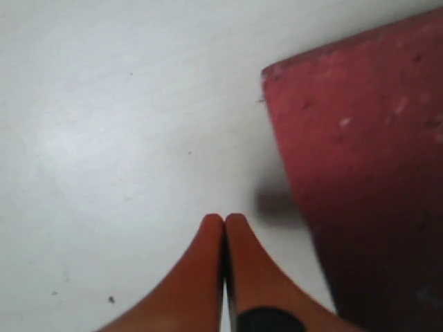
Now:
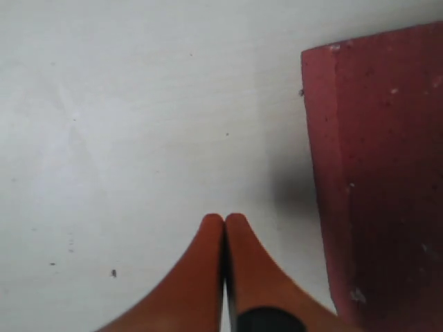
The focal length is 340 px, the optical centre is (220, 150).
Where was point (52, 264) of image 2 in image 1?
[54, 295]
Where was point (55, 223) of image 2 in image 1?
[47, 256]
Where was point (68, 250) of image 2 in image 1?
[65, 281]
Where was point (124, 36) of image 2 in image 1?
[67, 61]
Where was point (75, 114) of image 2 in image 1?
[39, 148]
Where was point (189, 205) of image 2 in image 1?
[168, 225]
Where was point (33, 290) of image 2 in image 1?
[43, 320]
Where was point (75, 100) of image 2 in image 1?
[37, 135]
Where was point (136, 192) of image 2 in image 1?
[113, 218]
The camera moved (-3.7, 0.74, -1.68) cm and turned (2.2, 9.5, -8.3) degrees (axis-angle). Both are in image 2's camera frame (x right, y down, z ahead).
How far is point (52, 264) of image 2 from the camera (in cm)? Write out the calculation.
Match in image 1: (54, 295)
Lens distortion: small
Corrected for the turn = (54, 295) rotated by (-2.2, -9.5, 8.3) degrees = (-50, 294)
Parallax in x = -50 - 52 = -102 px
Pixels from centre = -50 - 220 = -270 px
Depth = (focal length * move right - pixels from centre * move ahead) / parallax = (340 * (-3.7) - (-270) * (-1.68)) / (-102) = (-1258 - 453.6) / (-102) = -1711.6 / (-102) = 16.8 cm
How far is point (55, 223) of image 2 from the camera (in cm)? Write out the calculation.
Match in image 1: (47, 256)
Lens distortion: small
Corrected for the turn = (47, 256) rotated by (-2.2, -9.5, 8.3) degrees = (-51, 249)
Parallax in x = -51 - 55 = -106 px
Pixels from centre = -51 - 220 = -271 px
Depth = (focal length * move right - pixels from centre * move ahead) / parallax = (340 * (-3.7) - (-271) * (-1.68)) / (-106) = (-1258 - 455.28) / (-106) = -1713.28 / (-106) = 16.2 cm
